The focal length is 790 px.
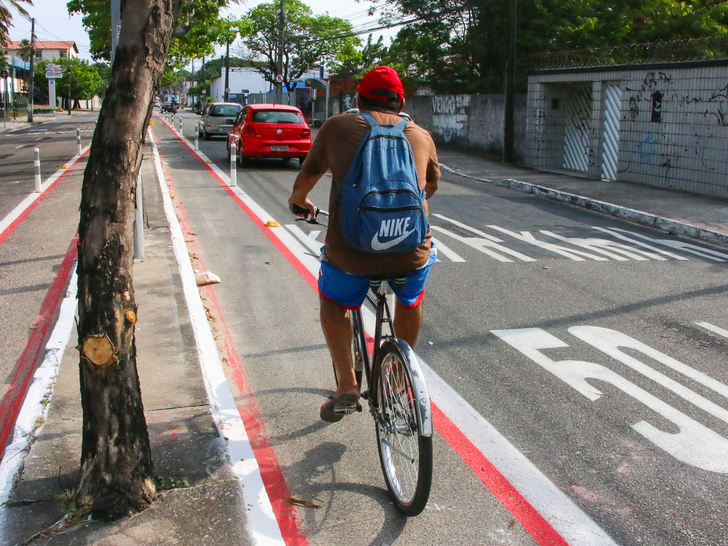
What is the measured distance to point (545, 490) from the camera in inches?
144

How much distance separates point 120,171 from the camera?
330cm

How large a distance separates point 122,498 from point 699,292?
237 inches

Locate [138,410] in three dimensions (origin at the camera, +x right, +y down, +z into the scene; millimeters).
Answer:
(-950, 579, 3394)

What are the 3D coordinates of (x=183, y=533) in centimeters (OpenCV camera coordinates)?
(-71, 103, 317)

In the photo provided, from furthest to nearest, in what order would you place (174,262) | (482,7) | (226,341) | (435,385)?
1. (482,7)
2. (174,262)
3. (226,341)
4. (435,385)

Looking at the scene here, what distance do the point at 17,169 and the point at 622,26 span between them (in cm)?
1934

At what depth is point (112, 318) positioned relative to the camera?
3.28m

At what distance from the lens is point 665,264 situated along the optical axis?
884 centimetres

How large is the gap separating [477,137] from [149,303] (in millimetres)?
20664

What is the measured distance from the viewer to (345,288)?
363cm

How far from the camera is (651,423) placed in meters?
4.42

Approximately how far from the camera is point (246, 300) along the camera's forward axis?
7146 mm

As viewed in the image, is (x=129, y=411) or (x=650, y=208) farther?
(x=650, y=208)

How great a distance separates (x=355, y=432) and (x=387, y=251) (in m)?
1.37

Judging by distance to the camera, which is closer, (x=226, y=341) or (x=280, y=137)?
(x=226, y=341)

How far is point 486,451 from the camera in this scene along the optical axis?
4.06 meters

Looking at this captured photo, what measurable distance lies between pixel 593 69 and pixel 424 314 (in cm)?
1329

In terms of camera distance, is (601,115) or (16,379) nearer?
(16,379)

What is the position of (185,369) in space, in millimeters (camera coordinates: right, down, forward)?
(-1120, 605, 5038)

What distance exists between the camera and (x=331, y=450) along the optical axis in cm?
406

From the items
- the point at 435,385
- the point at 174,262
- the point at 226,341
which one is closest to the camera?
the point at 435,385

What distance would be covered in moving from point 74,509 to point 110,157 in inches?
56.7
